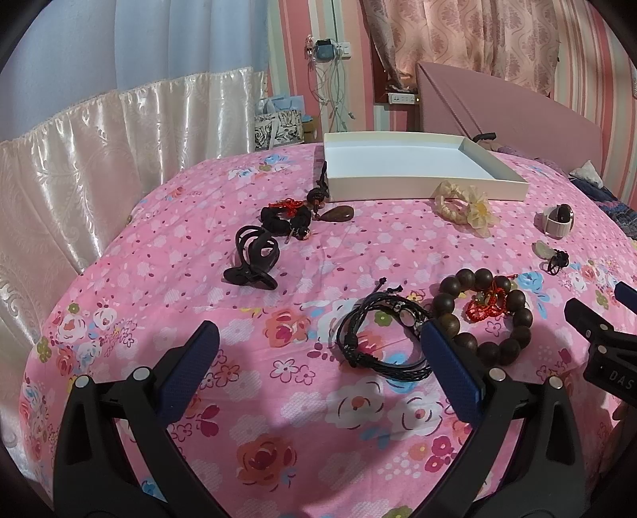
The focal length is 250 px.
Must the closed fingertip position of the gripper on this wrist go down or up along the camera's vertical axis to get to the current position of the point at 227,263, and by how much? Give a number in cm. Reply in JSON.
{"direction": "up", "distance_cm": 2.6}

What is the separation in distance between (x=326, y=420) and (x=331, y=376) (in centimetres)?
3.1

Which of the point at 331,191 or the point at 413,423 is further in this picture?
the point at 331,191

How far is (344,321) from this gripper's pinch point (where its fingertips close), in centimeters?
4.7

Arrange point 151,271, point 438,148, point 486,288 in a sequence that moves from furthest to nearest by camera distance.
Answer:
point 438,148, point 151,271, point 486,288

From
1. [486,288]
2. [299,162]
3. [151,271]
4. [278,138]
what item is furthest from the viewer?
[278,138]

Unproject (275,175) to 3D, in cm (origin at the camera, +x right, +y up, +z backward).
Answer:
(-6.7, 12.5, -37.3)

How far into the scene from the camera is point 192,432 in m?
0.116

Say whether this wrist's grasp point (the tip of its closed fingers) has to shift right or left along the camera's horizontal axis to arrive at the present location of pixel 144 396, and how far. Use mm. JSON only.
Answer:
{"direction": "left", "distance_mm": 51}

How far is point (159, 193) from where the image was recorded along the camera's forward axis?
1.328 ft

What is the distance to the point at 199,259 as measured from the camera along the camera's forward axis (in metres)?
0.246

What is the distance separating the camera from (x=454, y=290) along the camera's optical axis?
17.4 centimetres

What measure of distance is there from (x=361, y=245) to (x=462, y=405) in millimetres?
194

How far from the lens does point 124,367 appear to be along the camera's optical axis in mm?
144

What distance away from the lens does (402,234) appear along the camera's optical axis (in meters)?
0.254

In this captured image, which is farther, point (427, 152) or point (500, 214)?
point (427, 152)

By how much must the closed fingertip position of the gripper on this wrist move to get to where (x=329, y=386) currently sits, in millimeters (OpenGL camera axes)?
(7, -49, -11)

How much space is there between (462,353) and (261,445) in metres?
0.124

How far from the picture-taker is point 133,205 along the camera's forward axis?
0.375 metres

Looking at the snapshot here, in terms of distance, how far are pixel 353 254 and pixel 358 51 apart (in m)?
1.264

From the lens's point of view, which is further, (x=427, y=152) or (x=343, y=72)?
(x=343, y=72)

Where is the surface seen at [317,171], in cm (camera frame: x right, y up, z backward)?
(0.0, 13.8, -39.6)

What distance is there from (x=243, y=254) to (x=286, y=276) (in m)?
0.045

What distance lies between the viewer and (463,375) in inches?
2.57

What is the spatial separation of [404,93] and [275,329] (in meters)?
1.342

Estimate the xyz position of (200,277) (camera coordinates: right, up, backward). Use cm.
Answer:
(-11.8, -2.3, -22.6)

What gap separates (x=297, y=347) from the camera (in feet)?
0.542
